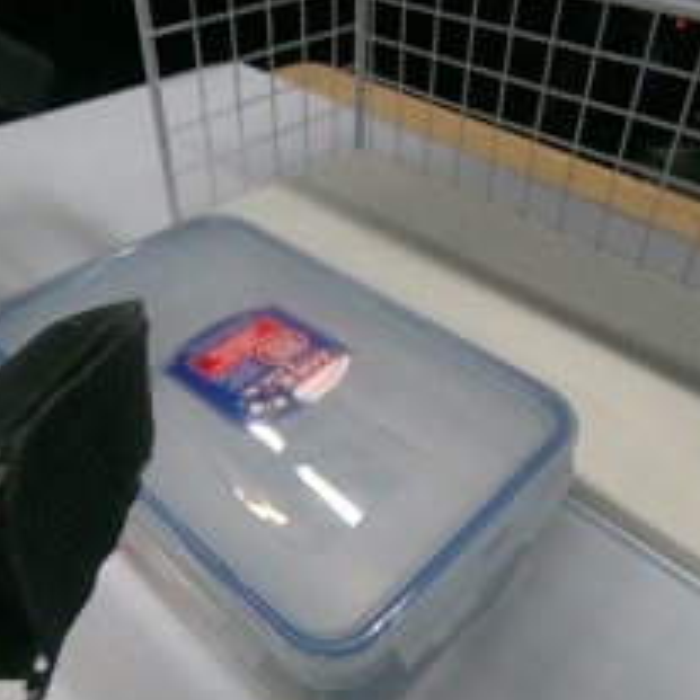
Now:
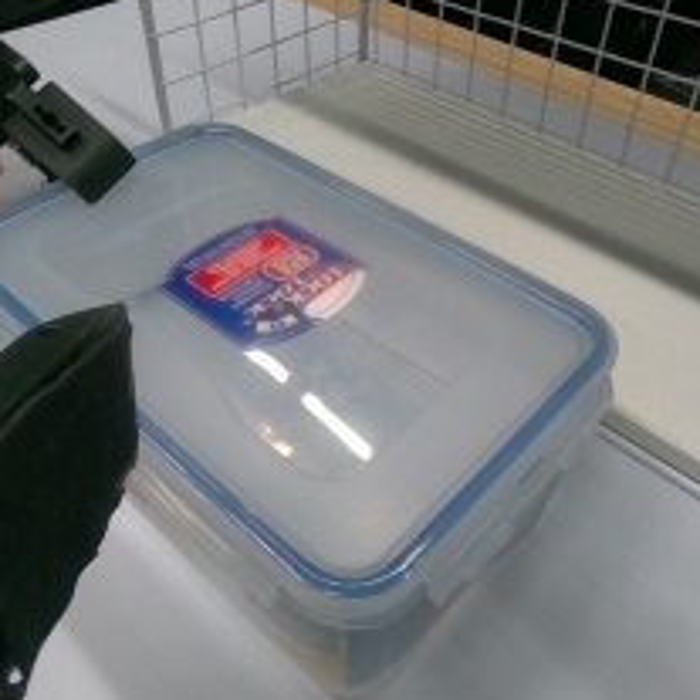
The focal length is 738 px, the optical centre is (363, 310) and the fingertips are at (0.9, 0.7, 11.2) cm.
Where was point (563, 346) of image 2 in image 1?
[530, 425]
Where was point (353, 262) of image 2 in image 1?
[340, 347]
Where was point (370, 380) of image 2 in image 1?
[352, 458]
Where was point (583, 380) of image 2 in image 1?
[547, 457]
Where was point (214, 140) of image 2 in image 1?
[216, 230]
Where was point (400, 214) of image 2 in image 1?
[384, 302]
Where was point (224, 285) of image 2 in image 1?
[222, 370]
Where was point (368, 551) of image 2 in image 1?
[345, 615]
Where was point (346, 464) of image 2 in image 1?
[329, 536]
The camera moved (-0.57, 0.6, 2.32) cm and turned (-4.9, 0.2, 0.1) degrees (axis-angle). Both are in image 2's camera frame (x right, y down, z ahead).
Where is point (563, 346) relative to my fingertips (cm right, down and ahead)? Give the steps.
Match in image 1: (530, 425)
Lens distortion: small
Without the rotation = (530, 425) rotated by (4.9, -0.2, -0.1) degrees = (526, 361)
Parallax in x = 526 - 563 = -37 px
Pixels from centre = 526 - 363 = 163 px
Depth = (focal length * move right - pixels from centre * move ahead) / parallax = (738 * (-0.57) - 163 * 2.32) / (-37) = (-420.66 - 378.16) / (-37) = -798.82 / (-37) = 21.6 cm
Right of the camera = (x - centre x) * depth / focal length = (563 - 363) * 21.6 / 738 = 5.9 cm
Down from the camera = (y - centre y) * depth / focal length = (346 - 310) * 21.6 / 738 = 1.1 cm
From the fingertips = (right, down, depth) - fingertips = (5.9, 1.1, 21.6) - (0.9, 0.7, 11.2) = (5.0, 0.4, 10.4) cm
If I closed now, would that point be between the fingertips? no
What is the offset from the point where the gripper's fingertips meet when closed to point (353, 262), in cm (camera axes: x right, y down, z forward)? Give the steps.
Match in image 1: (340, 347)
Lens distortion: small
Without the rotation = (340, 347) rotated by (4.9, -0.2, -0.1) degrees = (337, 284)
Parallax in y = 284 - 262 = 22 px
Pixels from centre = 284 - 310 = -26 px
Depth = (focal length * move down - pixels from centre * move ahead) / parallax = (738 * 0.6 - (-26) * 2.32) / 22 = (442.8 - (-60.32)) / 22 = 503.12 / 22 = 22.9 cm
Right of the camera = (x - centre x) * depth / focal length = (353 - 363) * 22.9 / 738 = -0.3 cm
Down from the camera = (y - centre y) * depth / focal length = (262 - 310) * 22.9 / 738 = -1.5 cm
From the fingertips = (right, down, depth) - fingertips = (-0.3, -1.5, 22.9) - (0.9, 0.7, 11.2) = (-1.2, -2.2, 11.7) cm
If I closed now, would that point be between the fingertips? no
